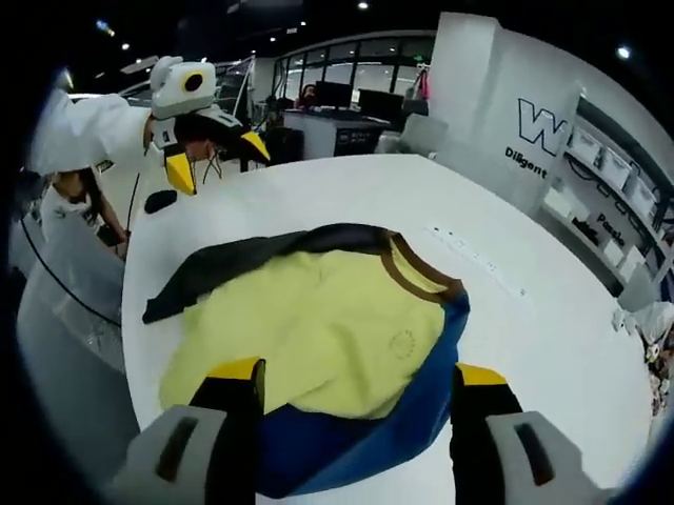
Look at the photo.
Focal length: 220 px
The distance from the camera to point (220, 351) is 7 inches.
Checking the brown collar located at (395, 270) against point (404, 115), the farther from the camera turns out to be point (404, 115).
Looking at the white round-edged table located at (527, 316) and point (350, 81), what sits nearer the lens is the white round-edged table located at (527, 316).
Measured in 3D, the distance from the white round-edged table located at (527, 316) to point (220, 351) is 18 inches.
